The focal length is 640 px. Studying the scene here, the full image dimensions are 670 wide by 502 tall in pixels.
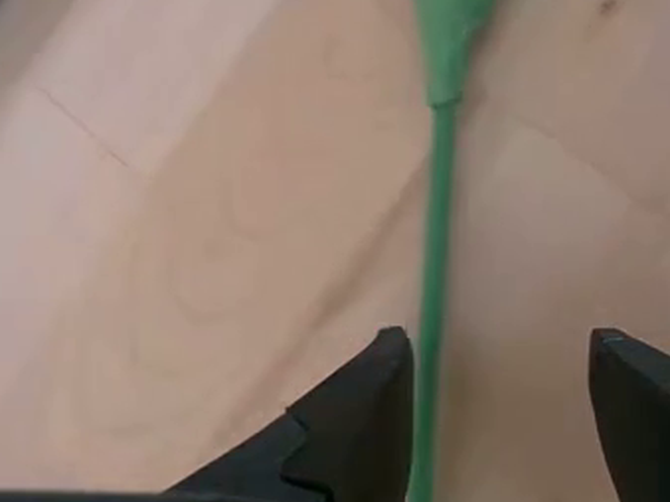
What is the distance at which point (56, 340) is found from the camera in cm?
15.3

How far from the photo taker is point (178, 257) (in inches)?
5.67

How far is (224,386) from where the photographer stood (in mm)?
137

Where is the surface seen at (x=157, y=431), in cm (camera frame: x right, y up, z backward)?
(-3.6, -3.8, -14.1)

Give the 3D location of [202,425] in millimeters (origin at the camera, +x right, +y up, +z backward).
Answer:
(-26, -36, -137)

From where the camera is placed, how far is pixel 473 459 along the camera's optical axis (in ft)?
0.384

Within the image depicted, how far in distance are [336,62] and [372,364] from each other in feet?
0.234

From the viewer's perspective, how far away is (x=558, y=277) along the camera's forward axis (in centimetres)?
11.5

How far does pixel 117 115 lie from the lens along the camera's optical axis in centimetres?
15.3

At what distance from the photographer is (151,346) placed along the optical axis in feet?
0.472

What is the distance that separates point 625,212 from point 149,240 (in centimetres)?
9.9

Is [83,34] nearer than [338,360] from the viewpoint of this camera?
No

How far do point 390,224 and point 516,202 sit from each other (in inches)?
1.00

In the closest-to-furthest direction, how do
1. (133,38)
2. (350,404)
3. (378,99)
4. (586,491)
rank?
(350,404)
(586,491)
(378,99)
(133,38)

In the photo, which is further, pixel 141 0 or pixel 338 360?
pixel 141 0

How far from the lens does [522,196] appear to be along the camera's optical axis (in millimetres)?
119
